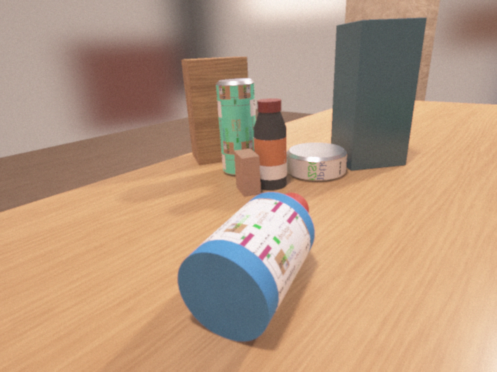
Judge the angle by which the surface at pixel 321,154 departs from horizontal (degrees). 2
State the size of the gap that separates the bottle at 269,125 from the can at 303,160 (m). 0.015
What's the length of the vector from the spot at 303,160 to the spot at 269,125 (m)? 0.074
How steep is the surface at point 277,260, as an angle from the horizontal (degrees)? 57
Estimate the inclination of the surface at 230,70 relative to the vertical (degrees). 0
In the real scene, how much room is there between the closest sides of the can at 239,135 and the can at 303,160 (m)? 0.044
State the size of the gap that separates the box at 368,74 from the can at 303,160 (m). 0.008
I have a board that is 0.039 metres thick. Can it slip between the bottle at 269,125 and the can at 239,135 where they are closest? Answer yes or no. No.
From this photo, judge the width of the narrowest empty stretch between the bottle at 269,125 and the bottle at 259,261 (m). 0.110
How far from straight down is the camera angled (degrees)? 68
